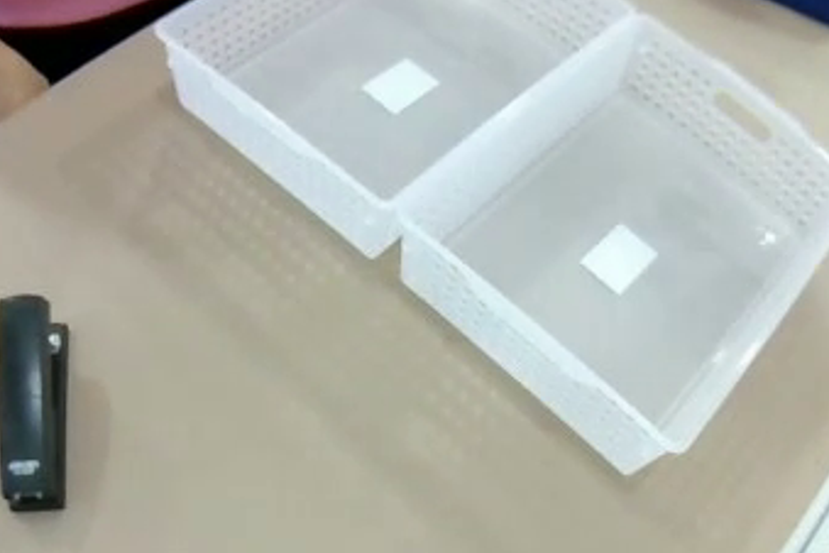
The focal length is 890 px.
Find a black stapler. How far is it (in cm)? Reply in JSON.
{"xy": [30, 346], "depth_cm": 47.7}
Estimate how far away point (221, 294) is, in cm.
55.9
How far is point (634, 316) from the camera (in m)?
0.568
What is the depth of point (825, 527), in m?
0.661
